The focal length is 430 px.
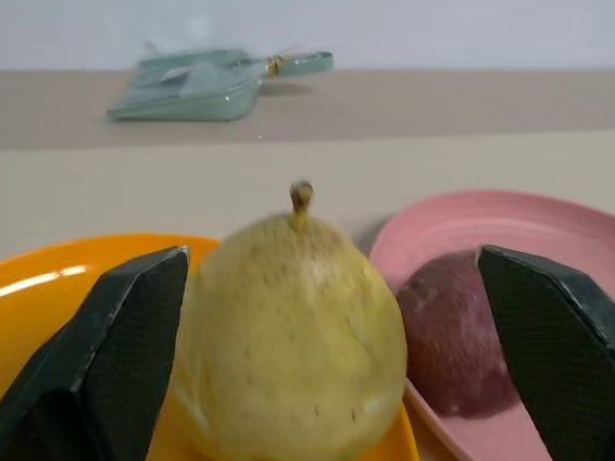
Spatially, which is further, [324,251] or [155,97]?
[155,97]

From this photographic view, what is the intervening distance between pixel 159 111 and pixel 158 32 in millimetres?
148

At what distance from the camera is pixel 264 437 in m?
0.099

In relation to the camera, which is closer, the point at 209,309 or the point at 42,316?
the point at 209,309

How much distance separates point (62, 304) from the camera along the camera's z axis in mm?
176

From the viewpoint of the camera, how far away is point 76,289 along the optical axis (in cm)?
18.1

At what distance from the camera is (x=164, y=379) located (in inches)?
3.49

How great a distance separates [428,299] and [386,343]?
4.3 cm

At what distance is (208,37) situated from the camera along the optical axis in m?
0.463

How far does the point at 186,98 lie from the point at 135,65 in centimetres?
14.8

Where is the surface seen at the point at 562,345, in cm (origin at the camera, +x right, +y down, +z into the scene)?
(4.2, 1.9, 7.2)

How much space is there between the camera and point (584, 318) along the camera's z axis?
0.067 metres

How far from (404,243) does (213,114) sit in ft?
0.723

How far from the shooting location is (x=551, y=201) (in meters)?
0.256

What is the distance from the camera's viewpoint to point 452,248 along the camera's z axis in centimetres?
23.4

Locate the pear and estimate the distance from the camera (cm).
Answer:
[291, 363], 9.7 cm

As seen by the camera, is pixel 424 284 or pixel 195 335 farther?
pixel 424 284

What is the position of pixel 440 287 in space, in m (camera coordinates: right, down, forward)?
(0.044, 0.019, 0.146)
